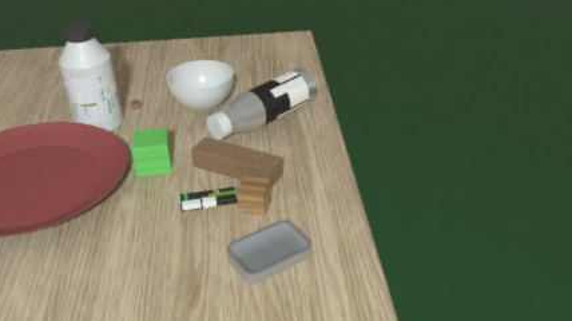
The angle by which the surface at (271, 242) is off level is 1 degree.
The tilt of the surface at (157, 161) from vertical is 0 degrees.
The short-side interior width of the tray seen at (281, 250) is 4 centimetres.
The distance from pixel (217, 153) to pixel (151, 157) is 7 centimetres.
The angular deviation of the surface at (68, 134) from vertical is 64 degrees.
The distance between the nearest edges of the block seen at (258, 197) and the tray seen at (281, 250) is 3 centimetres.
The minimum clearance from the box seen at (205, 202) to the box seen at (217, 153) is 2 centimetres.
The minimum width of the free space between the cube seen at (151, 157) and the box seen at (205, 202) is 5 centimetres.
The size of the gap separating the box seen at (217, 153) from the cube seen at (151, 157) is 2 centimetres.
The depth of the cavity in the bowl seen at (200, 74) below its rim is 4 centimetres.
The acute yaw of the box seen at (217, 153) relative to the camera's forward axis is 61 degrees.
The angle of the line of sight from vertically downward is 56 degrees.
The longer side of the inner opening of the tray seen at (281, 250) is 6 centimetres.
